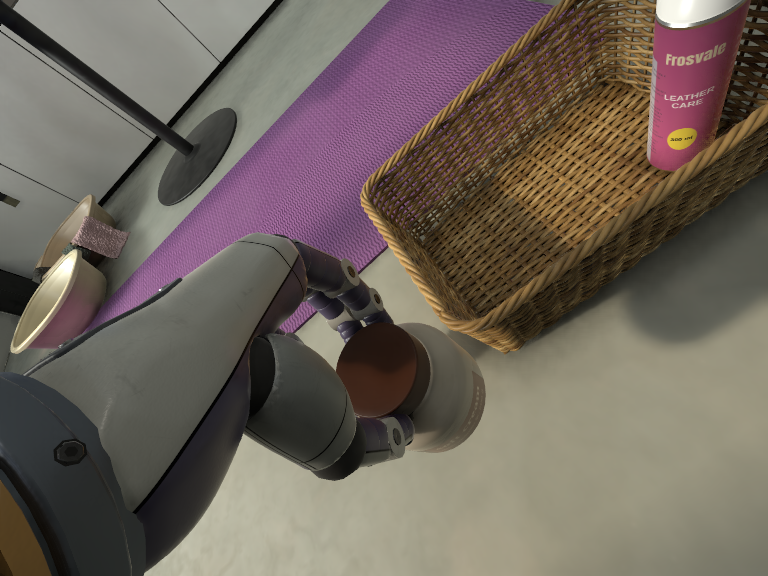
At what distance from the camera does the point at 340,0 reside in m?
1.045

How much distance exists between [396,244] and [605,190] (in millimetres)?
246

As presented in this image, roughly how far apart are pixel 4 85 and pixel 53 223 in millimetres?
508

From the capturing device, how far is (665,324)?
1.062 feet

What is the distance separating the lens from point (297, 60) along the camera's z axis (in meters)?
1.034

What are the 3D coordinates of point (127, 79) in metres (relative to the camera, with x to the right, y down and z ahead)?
(-0.908, -0.738, 1.259)

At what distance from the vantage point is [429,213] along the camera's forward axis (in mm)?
486

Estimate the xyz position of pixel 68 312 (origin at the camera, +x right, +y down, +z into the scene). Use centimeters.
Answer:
(-85.7, 6.7, 96.7)

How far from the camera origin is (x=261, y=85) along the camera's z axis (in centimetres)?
110.5

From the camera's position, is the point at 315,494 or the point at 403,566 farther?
the point at 315,494

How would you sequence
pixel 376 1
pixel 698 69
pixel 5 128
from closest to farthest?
pixel 698 69 < pixel 376 1 < pixel 5 128

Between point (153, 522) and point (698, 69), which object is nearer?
point (153, 522)

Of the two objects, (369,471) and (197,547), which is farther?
(197,547)

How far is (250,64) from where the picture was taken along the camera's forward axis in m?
1.244

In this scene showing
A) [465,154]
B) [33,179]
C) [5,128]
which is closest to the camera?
[465,154]

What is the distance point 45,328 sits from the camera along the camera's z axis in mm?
948

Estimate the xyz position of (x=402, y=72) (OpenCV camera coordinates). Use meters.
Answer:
(0.037, -0.429, 0.707)

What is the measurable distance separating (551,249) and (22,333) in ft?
4.660

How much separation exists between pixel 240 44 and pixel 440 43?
1072 millimetres

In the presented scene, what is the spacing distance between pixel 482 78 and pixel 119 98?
1039 millimetres

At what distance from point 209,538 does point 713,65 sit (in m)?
0.751

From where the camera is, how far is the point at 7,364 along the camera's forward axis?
132.7 centimetres

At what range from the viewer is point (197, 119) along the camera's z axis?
131.0 cm
